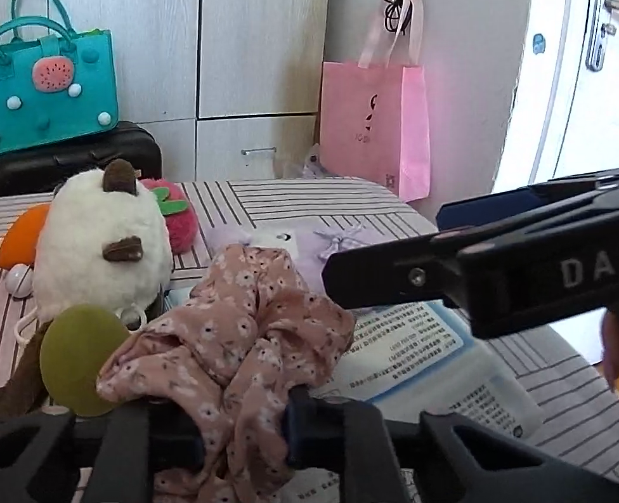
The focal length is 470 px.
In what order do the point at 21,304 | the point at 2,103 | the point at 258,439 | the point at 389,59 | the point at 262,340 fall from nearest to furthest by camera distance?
the point at 258,439 < the point at 262,340 < the point at 21,304 < the point at 2,103 < the point at 389,59

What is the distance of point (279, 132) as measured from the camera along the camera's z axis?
4.146 ft

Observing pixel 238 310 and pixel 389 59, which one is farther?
pixel 389 59

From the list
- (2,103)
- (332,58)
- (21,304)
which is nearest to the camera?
(21,304)

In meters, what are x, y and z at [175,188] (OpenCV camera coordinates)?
(-0.088, -0.043, 0.305)

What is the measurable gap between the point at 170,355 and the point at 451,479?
0.255 ft

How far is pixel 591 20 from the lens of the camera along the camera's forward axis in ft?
2.15

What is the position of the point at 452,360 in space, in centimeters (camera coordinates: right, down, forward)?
(6.3, 4.7, 19.7)

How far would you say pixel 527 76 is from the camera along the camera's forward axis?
2.229 ft

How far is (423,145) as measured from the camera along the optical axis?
2.882 feet

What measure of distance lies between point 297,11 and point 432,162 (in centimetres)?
55.4

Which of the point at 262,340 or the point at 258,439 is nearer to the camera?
the point at 258,439

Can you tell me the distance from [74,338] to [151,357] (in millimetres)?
66

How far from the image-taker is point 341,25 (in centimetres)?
113.8

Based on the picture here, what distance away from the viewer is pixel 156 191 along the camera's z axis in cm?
29.1

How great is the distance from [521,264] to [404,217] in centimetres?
31.7

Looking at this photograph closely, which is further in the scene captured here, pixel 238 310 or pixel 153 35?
pixel 153 35

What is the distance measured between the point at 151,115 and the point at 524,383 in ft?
3.43

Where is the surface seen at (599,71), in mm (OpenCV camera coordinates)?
(555, -334, 719)

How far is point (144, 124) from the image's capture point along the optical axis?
106.5 cm

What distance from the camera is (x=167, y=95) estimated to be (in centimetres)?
105.9

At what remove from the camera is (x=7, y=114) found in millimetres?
730

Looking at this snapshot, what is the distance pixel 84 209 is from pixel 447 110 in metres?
0.78
